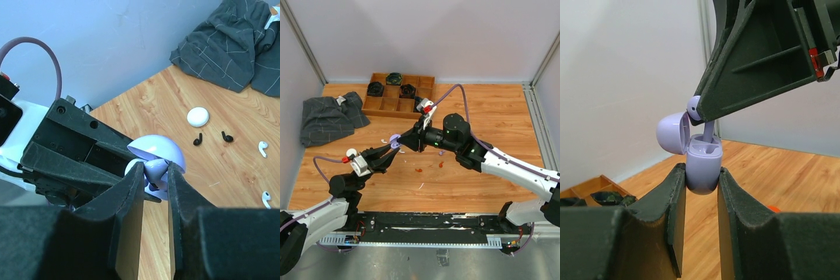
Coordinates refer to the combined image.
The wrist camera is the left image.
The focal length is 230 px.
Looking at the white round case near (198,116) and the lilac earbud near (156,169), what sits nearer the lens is the lilac earbud.
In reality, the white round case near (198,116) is 50 mm wide.
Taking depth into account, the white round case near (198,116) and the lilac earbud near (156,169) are 387 mm apart.
